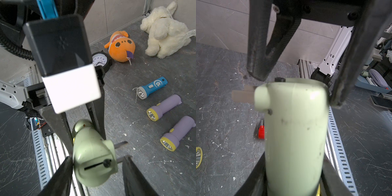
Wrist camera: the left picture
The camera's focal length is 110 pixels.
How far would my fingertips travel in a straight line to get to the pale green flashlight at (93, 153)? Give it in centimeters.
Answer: 0.8
